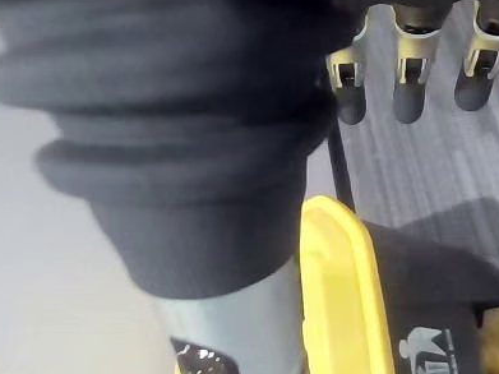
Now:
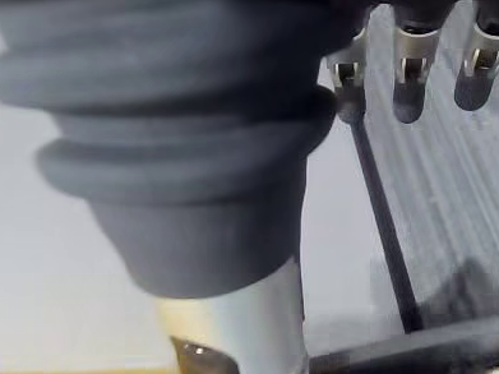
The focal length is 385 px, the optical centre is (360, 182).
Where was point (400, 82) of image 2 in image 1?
on the gripper
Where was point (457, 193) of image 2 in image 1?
[399, 155]
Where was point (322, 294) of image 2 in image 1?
hidden
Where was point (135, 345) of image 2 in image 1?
hidden
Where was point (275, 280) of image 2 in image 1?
on the gripper
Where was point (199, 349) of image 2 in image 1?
on the gripper
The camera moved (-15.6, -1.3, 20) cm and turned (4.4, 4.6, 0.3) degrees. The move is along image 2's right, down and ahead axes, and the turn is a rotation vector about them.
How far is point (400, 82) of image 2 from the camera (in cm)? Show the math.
Same point in image 1: it moves with the camera, so can't triangulate
Depth by eye ≈ 17.1 cm
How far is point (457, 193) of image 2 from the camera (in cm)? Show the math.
Same point in image 1: (399, 155)
Lens distortion: small
With the camera's turn undone = (399, 155) rotated by (-4.4, -4.6, -0.3) degrees = (368, 185)
Shift in x = 368 - 457 = -89 px
Pixels from centre = 368 - 360 = 8 px
Depth = (focal length * move right - pixels from centre * move ahead) / shift = (385 * (-15.6) - 8 * 20) / (-89) = (-6006 - 160) / (-89) = -6166 / (-89) = 69.3 cm
